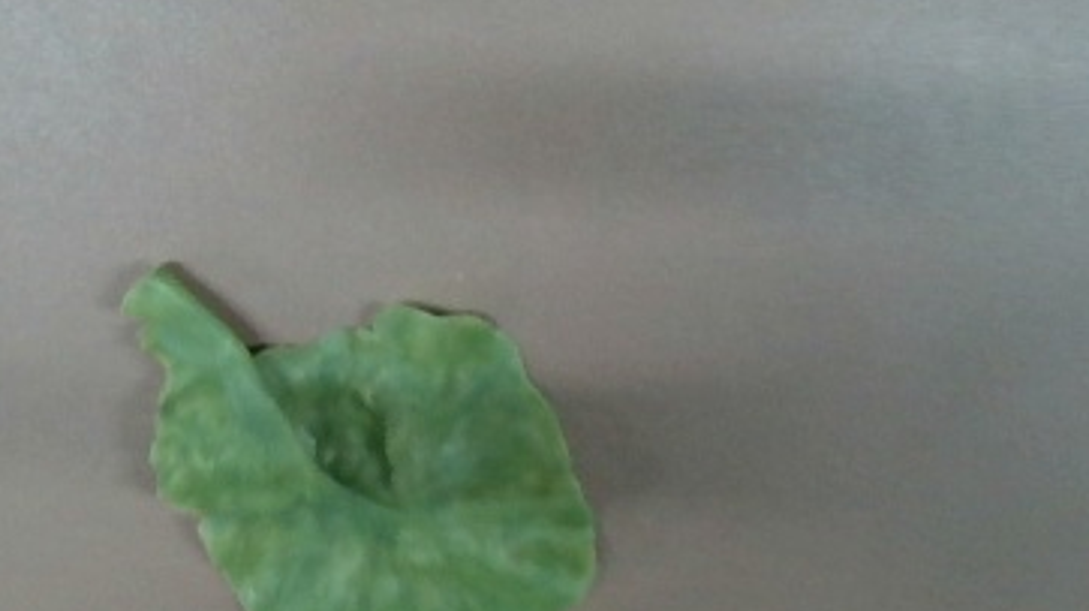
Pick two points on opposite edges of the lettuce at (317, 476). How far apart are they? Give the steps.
Real size ~ 10.2 cm
Edge pixels: (208, 551), (511, 344)
Apparent size = sqrt((511 - 208)**2 + (551 - 344)**2) = 367 px
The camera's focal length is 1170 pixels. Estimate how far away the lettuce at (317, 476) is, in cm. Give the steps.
Depth = focal length * real size / apparent size = 1170 * 10.2 / 367 = 32.5 cm
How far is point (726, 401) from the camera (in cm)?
32.8
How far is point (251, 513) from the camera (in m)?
0.319
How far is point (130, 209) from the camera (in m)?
0.312
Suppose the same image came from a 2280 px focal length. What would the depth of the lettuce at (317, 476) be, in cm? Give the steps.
Depth = focal length * real size / apparent size = 2280 * 10.2 / 367 = 63.4 cm
